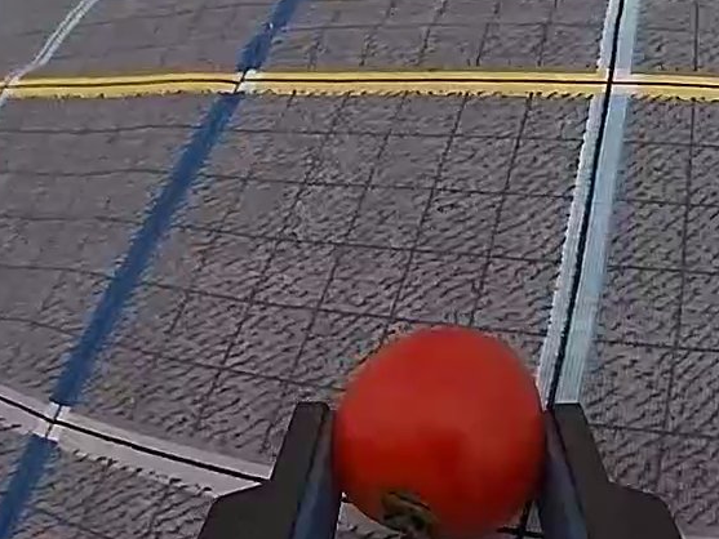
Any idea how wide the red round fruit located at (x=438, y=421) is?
approximately 1.1 in
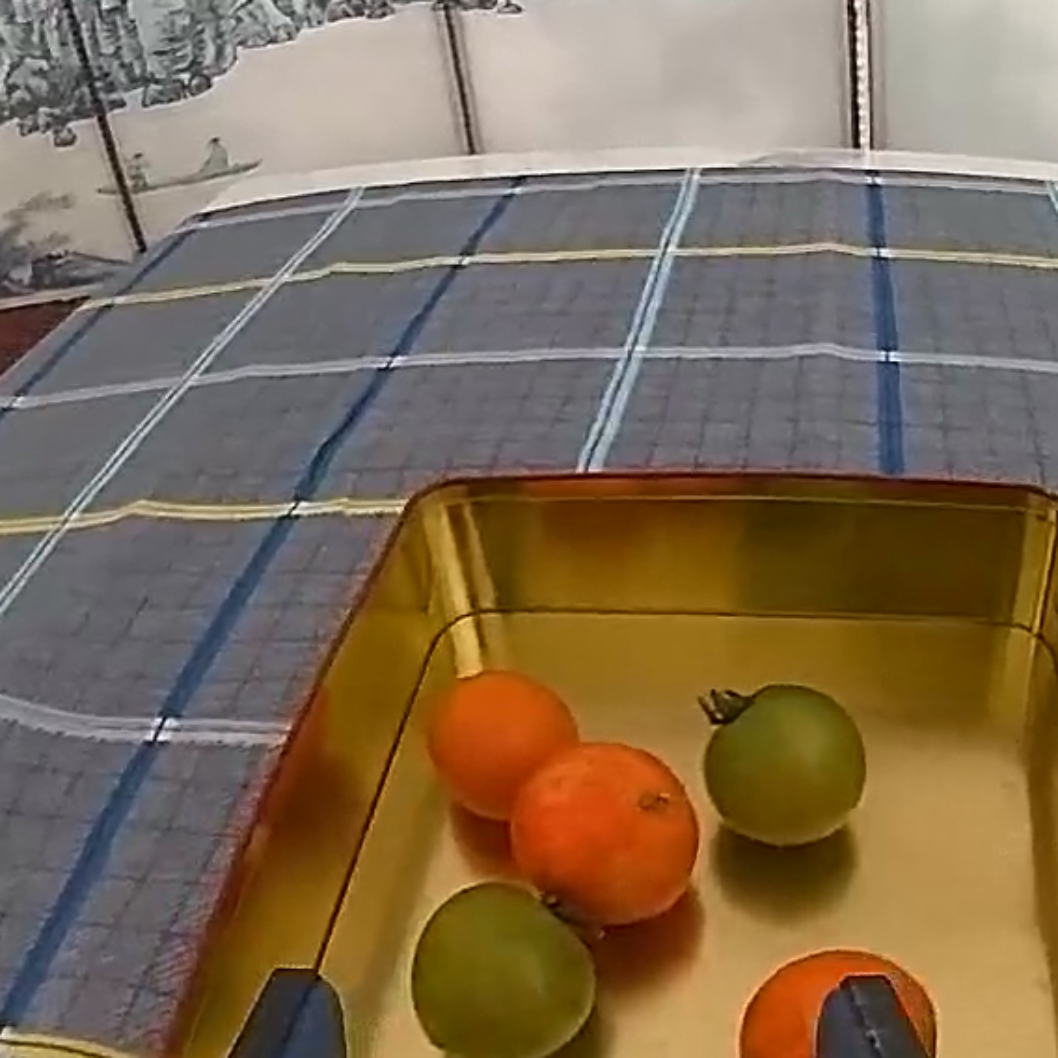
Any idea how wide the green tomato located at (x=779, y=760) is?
approximately 1.4 in
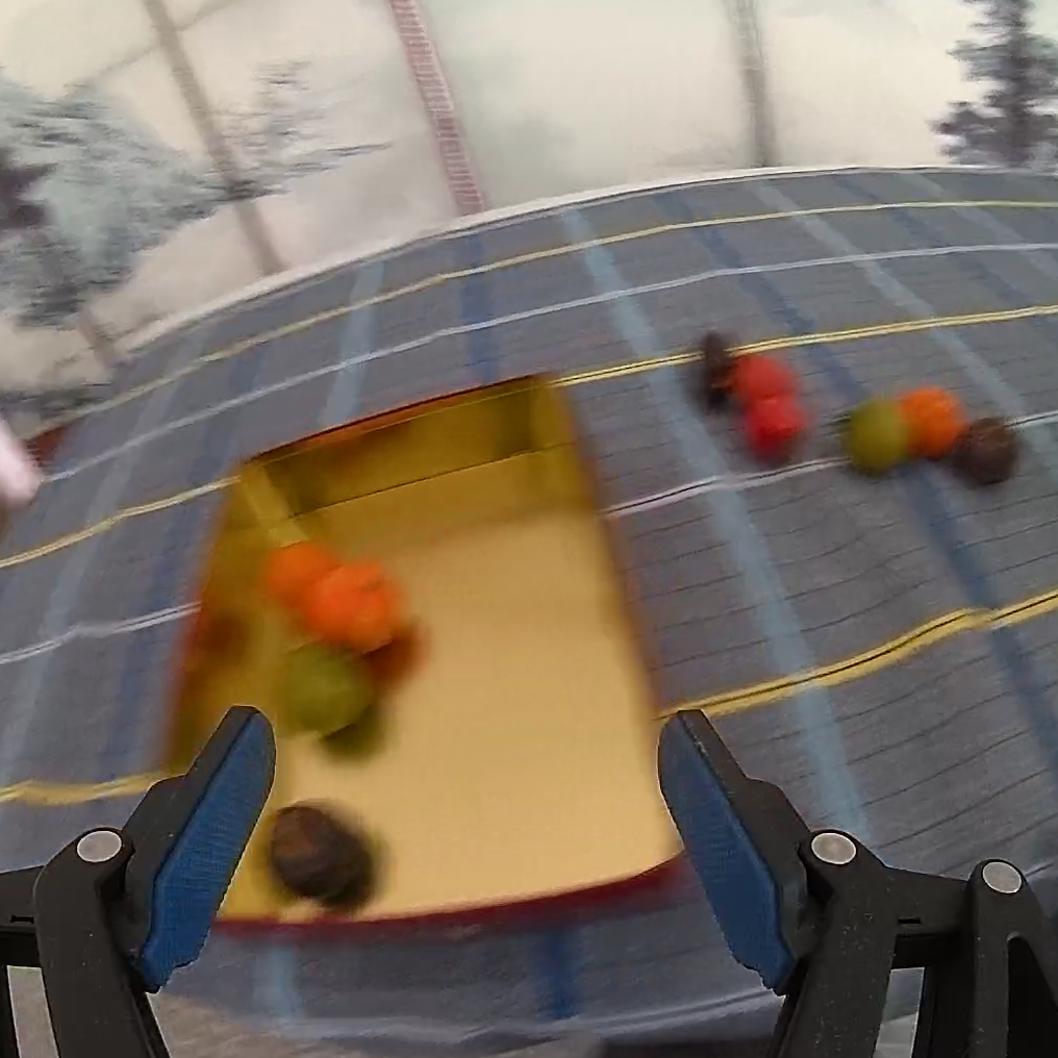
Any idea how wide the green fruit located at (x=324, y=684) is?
approximately 1.4 in
